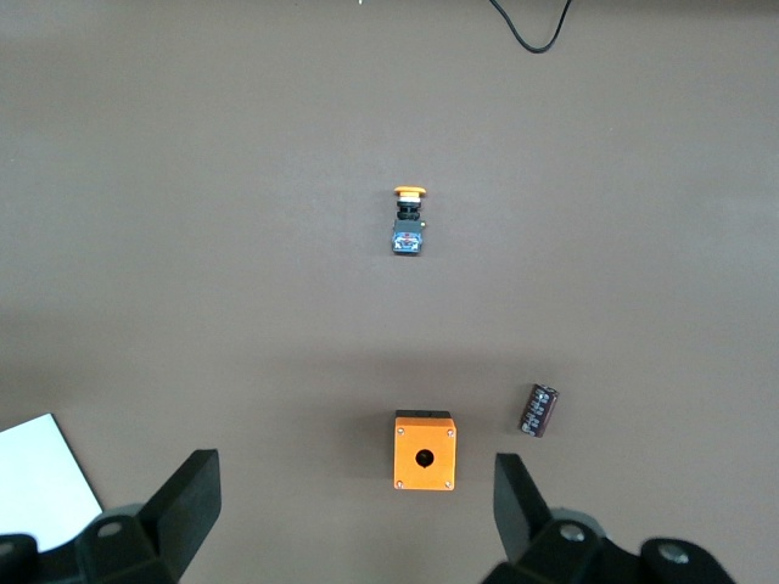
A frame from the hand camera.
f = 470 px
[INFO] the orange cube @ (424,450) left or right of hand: Right.
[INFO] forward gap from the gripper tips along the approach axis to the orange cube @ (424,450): 38.5 centimeters.
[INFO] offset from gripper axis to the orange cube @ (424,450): 5.2 centimeters right, then 17.5 centimeters down.
